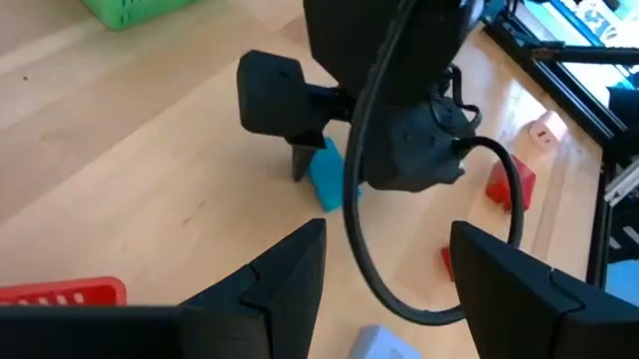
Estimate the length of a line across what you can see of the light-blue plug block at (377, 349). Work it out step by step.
Actual span ≈ 4.7 cm
Edge pixels: (353, 349), (414, 349)
Span in the image = 414 - 353 = 61 px
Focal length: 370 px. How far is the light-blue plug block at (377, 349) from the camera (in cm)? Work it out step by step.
Distance = focal length · actual span / span in the image = 370 · 4.7 / 61 = 28.5 cm
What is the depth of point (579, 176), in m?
0.55
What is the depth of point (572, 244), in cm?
47.3
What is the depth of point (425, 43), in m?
0.14
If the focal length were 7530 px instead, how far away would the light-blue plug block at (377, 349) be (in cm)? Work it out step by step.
Distance = focal length · actual span / span in the image = 7530 · 4.7 / 61 = 580.2 cm
